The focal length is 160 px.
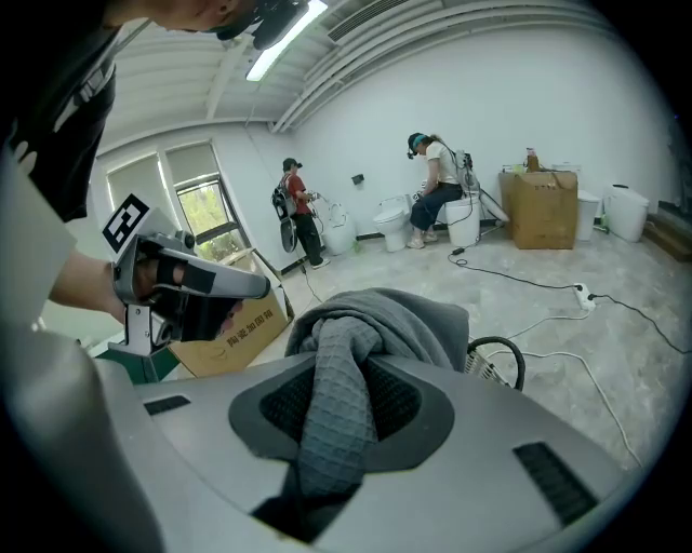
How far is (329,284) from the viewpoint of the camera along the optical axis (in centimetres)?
174.3

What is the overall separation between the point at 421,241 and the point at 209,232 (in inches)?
114.57

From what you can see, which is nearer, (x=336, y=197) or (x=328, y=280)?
(x=328, y=280)

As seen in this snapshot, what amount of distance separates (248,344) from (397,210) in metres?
2.005

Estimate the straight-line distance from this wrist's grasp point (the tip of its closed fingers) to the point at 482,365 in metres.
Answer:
0.276

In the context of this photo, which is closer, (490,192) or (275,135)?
(490,192)

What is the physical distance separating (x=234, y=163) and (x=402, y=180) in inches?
100.38

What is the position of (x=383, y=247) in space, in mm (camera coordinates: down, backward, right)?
(-370, -2191, 504)

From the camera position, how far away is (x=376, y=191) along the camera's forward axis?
7.686 feet

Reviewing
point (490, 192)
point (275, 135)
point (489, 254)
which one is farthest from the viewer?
point (275, 135)

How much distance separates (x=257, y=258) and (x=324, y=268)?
1.231 m

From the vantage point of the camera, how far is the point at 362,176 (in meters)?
2.334

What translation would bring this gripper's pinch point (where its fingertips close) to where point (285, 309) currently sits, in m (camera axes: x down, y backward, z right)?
(0.213, -1.103, -0.457)

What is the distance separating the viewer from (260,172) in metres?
2.260

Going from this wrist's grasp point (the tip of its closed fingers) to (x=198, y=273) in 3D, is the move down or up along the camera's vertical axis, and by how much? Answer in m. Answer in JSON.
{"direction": "up", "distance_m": 0.054}

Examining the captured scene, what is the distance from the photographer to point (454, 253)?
4.444 ft

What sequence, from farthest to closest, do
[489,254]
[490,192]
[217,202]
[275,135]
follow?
[275,135] → [217,202] → [490,192] → [489,254]

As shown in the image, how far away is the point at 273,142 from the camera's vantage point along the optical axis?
2326 millimetres

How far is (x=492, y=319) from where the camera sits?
2.197 ft

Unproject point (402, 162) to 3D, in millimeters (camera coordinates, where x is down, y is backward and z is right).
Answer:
(-1521, -1902, 761)

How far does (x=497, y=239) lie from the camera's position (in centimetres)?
130.5

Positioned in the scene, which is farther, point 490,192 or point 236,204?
point 236,204

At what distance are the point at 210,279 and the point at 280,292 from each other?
1.124 metres

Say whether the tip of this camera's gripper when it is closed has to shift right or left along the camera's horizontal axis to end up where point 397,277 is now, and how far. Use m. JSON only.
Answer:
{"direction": "right", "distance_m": 0.451}

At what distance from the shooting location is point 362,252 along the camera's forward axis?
7.602 feet

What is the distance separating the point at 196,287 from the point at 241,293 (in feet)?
0.127

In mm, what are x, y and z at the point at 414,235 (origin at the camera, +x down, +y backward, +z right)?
(-449, -1784, 786)
